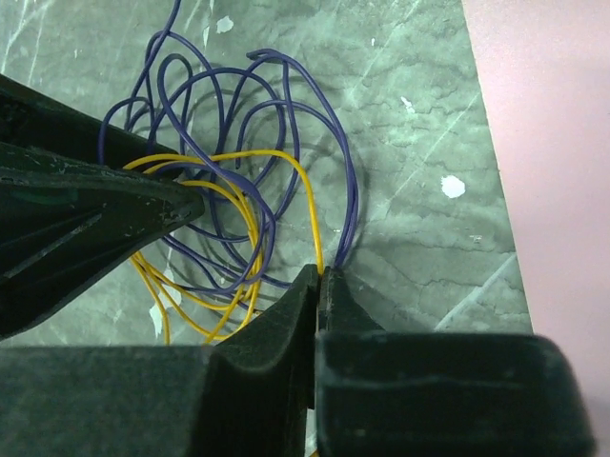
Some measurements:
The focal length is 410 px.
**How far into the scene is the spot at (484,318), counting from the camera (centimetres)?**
12.5 centimetres

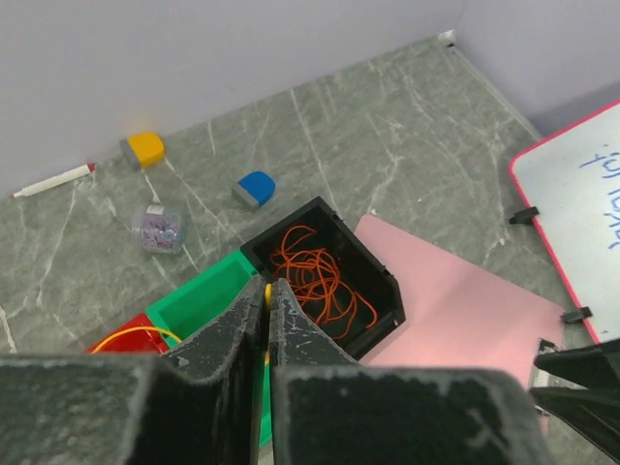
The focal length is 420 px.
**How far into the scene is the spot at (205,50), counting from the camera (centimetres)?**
53.2 centimetres

